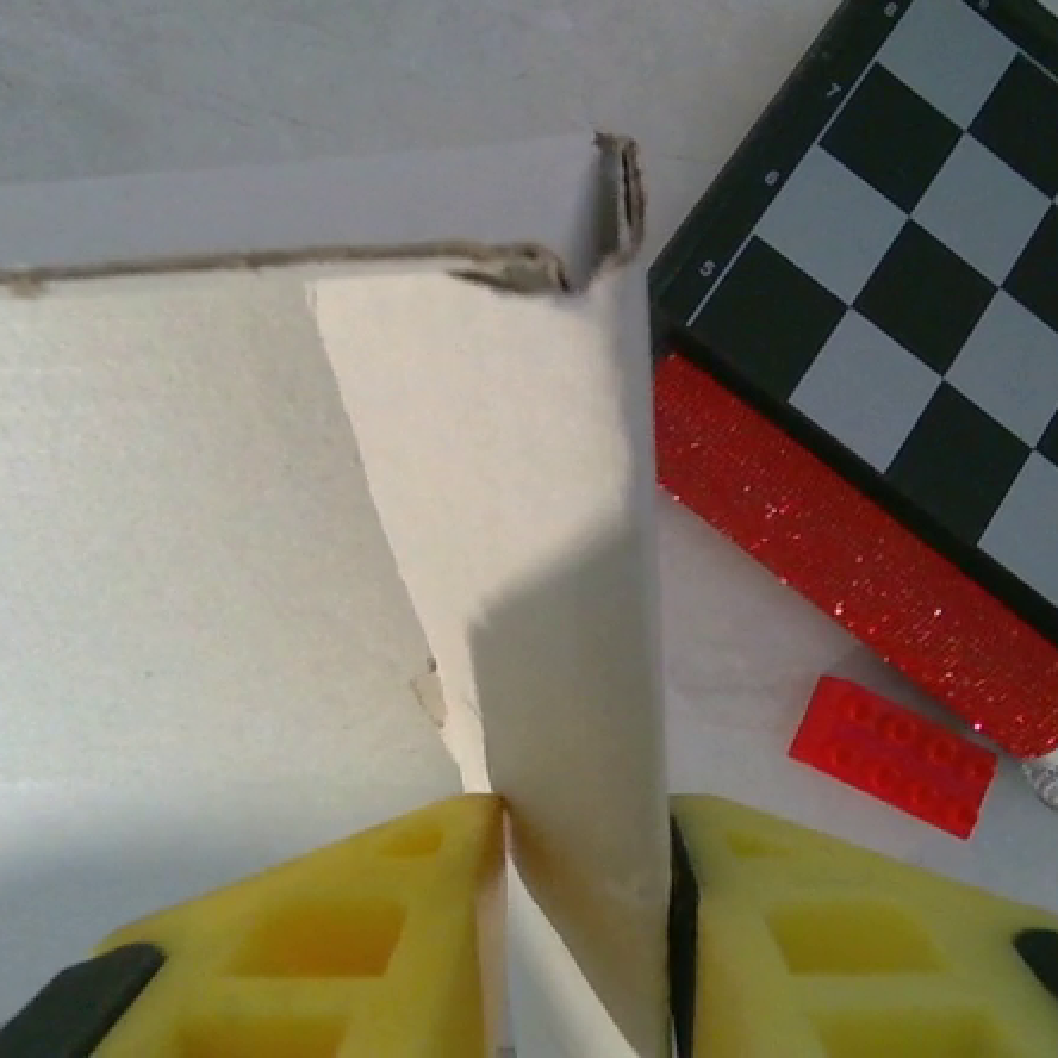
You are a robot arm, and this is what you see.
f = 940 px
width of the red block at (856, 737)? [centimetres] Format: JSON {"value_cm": 3.2}
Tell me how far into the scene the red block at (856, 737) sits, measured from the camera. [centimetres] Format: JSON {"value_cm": 31.4}
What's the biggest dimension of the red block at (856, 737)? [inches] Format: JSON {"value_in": 2.6}
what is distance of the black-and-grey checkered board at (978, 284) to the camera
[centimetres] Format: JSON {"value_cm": 31.7}
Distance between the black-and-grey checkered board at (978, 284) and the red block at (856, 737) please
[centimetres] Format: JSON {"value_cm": 15.9}
